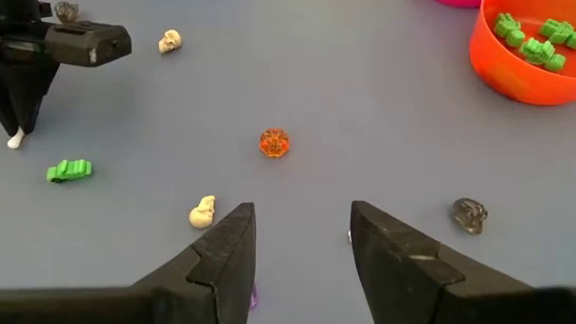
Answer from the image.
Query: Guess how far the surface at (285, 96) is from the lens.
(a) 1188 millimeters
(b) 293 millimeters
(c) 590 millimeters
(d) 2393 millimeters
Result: (b)
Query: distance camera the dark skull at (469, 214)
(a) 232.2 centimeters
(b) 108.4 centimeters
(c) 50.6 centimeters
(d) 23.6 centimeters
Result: (d)
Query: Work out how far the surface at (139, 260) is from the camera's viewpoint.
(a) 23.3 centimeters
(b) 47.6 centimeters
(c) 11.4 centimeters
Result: (a)
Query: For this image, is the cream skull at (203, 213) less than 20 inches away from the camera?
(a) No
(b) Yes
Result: (b)
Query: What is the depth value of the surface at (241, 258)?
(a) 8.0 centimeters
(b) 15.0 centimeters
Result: (a)
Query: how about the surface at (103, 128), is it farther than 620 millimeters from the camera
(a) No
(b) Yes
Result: (a)
